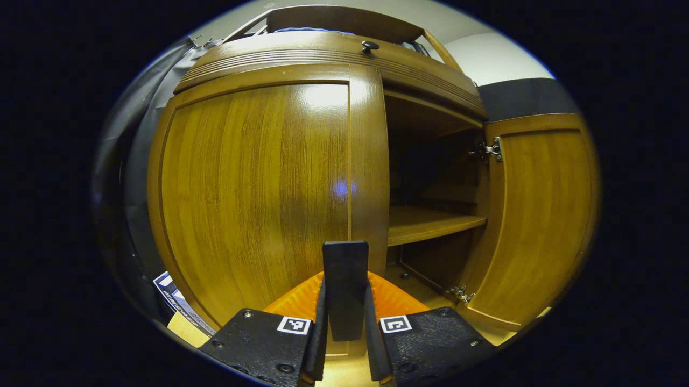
<question>Point (x=399, y=312) is how far from the camera?</question>
<answer>7.4 cm</answer>
<question>Checking: how far is point (x=280, y=230) from my camera right now?</question>
<answer>13.4 cm</answer>
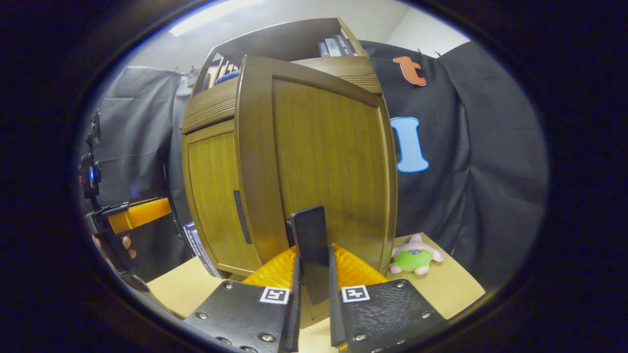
<question>Point (x=348, y=63) is how far from the camera?</question>
<answer>26.2 cm</answer>
<question>Checking: how far is point (x=417, y=120) from my camera right now?</question>
<answer>60.2 cm</answer>
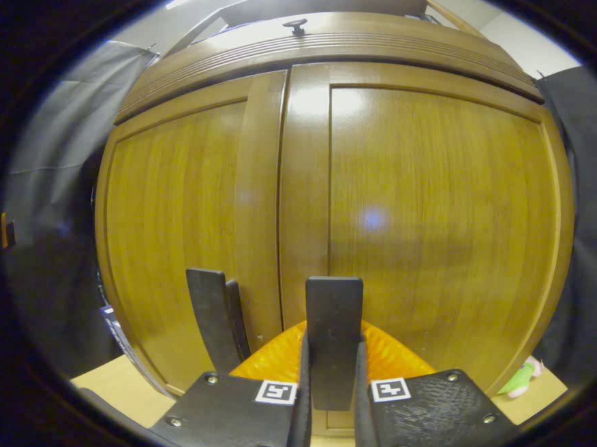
<question>Point (x=334, y=346) is how far from the camera?</question>
<answer>10.4 cm</answer>
<question>Checking: how far is point (x=392, y=88) from my camera right now?</question>
<answer>13.2 cm</answer>
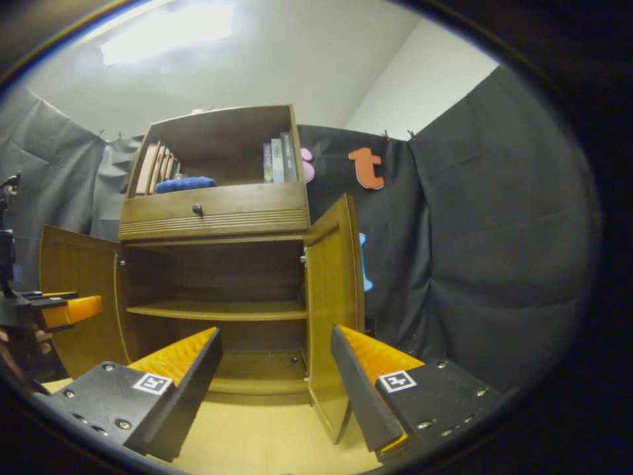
<question>Point (x=376, y=197) is how far from the camera?</question>
<answer>104.4 cm</answer>
<question>Checking: how far is point (x=283, y=303) from my camera right now?</question>
<answer>70.3 cm</answer>
